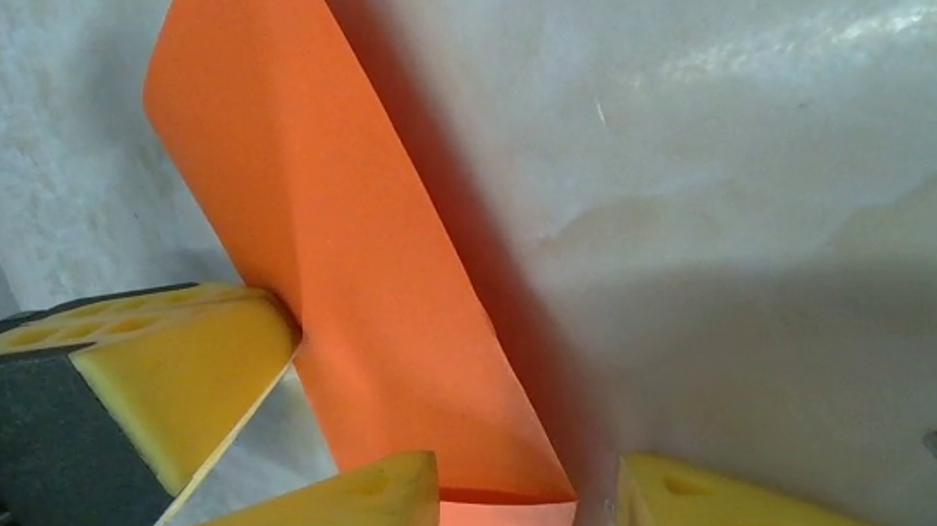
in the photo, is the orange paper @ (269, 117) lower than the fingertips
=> No.
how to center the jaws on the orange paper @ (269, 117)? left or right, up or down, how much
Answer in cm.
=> 4.5 centimeters left and 3.8 centimeters up.
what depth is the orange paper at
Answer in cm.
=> Looks like 11.9 centimeters.
